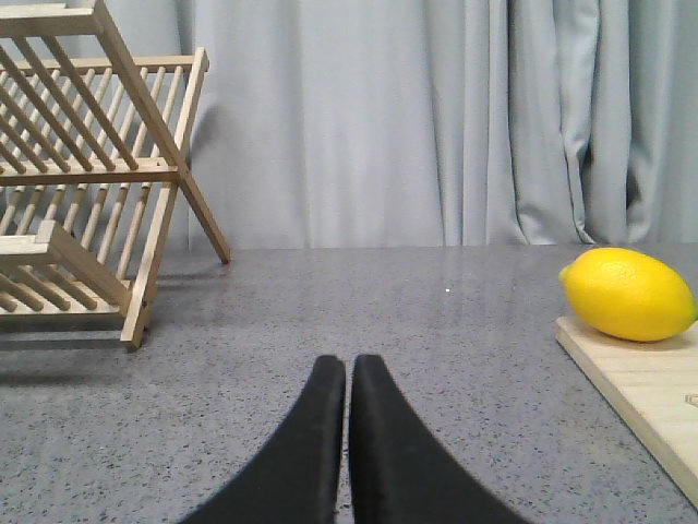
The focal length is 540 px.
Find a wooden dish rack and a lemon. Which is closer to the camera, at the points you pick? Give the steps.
Wooden dish rack: pixel (86, 175), depth: about 52.9 cm
Lemon: pixel (628, 295), depth: about 36.9 cm
Comparison: 36.9 < 52.9
Answer: lemon
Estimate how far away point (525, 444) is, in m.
0.31
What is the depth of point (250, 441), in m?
0.32
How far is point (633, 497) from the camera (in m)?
0.26
